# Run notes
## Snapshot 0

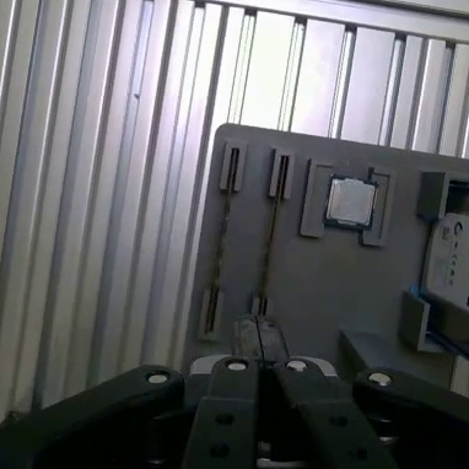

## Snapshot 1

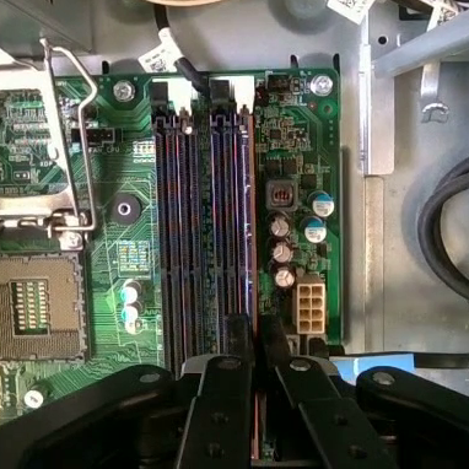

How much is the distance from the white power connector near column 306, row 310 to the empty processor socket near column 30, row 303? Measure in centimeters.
10.5 cm
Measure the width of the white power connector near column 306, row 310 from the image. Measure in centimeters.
1.1 cm
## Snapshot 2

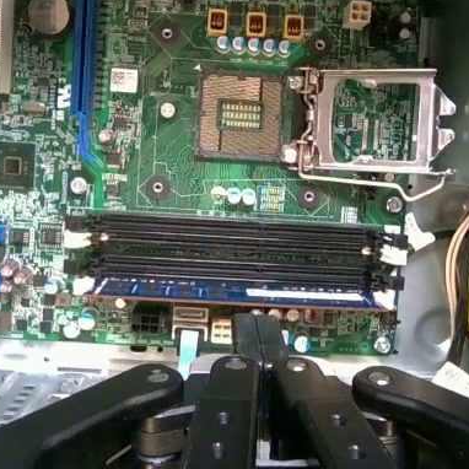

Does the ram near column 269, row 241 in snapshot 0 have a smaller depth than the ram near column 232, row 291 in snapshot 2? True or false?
False
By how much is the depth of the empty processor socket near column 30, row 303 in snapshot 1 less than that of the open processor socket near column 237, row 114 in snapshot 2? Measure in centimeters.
5.4 cm
